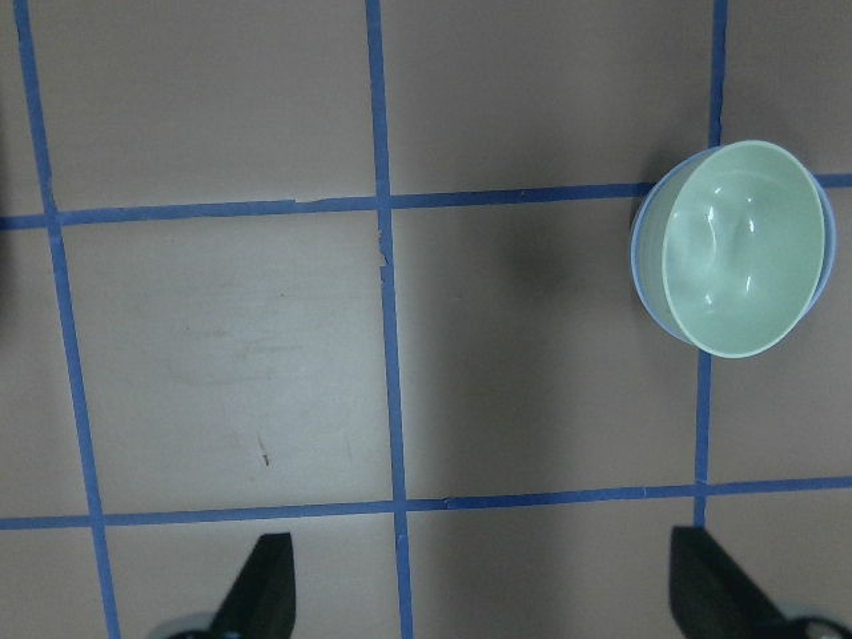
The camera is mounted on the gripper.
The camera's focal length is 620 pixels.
For the jaws to reach the green bowl at x=742, y=245, they need to travel 20.9 cm right, 8.0 cm up and 29.4 cm forward.
